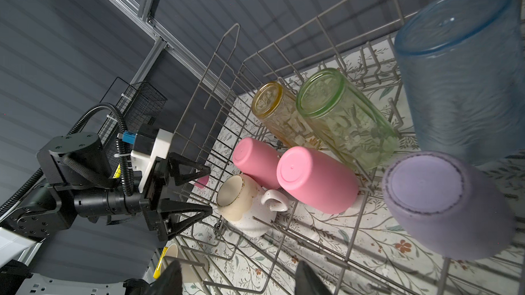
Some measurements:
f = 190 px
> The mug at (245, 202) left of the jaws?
No.
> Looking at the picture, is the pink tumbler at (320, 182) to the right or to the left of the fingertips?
right
